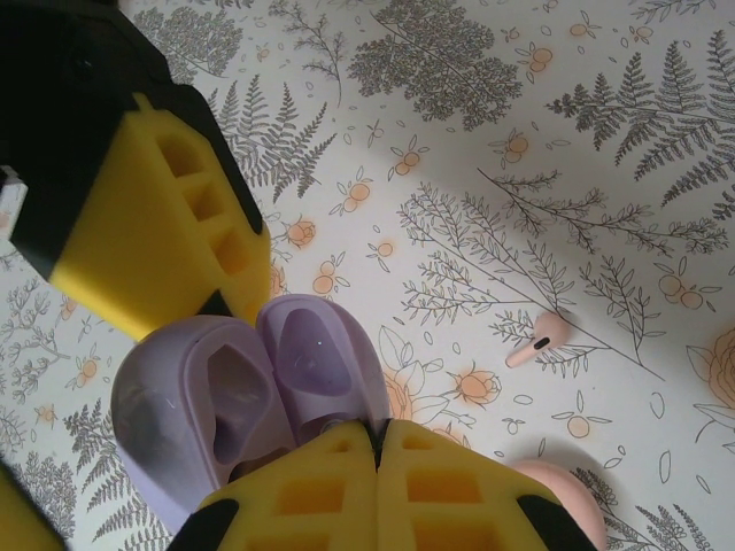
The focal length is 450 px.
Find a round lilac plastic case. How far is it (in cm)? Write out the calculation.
Pixel: (218, 396)
Opposite edges: (119, 454), (365, 334)
Apparent size = √((365 − 119)² + (454 − 334)²) = 274 px
Real size ≈ 5.1 cm
Depth = focal length × real size / apparent size = 450 × 5.1 / 274 = 8.4 cm
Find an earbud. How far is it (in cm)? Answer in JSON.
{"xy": [549, 330], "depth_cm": 20.8}
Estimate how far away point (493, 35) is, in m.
0.277
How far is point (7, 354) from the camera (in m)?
0.344
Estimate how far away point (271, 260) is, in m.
0.284
